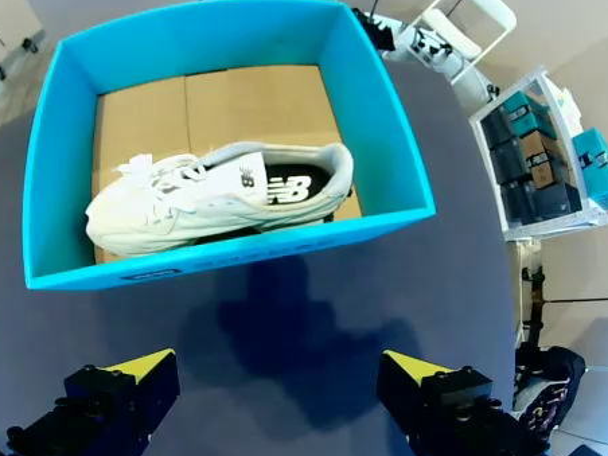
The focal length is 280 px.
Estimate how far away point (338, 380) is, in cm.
34.0
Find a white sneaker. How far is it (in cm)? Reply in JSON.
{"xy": [170, 203], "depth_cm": 23.8}
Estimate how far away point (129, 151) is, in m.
0.325
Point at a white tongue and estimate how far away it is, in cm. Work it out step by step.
Location: (241, 176)
Endpoints: (206, 178), (267, 178)
Span in the image = 267 - 206 = 61 px
Physical span ≈ 5.5 cm
Distance from the camera = focal length × physical span / span in the image = 280 × 5.5 / 61 = 25.2 cm
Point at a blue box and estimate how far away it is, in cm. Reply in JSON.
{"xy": [226, 32], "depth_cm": 28.5}
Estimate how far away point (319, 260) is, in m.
0.354
